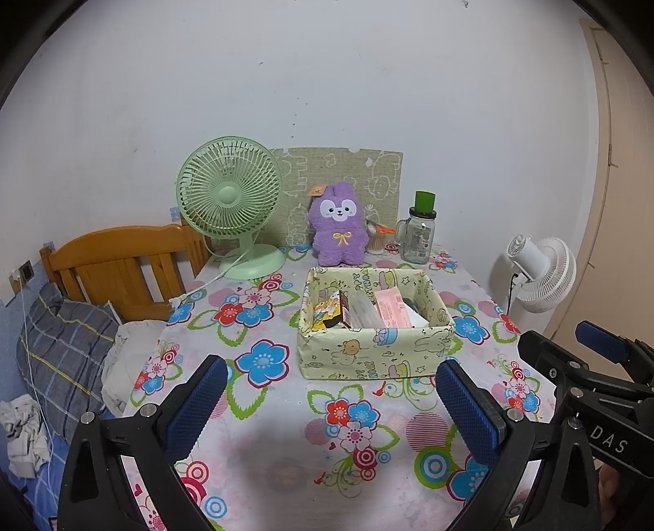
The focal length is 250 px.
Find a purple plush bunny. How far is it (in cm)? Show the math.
Position in the image: (337, 225)
Opposite edges: (313, 228), (364, 221)
Span in the image = √((364 − 313)² + (228 − 221)²) = 51 px
Actual span ≈ 12.7 cm
Depth = focal length × actual span / span in the image = 250 × 12.7 / 51 = 62.3 cm
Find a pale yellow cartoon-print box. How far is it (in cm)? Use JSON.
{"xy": [376, 345], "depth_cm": 28.5}
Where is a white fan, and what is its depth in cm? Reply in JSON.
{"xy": [539, 271], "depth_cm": 62.4}
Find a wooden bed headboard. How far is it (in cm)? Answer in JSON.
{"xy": [122, 266], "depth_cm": 65.5}
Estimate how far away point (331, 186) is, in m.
0.629
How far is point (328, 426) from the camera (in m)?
0.274
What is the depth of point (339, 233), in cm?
59.2
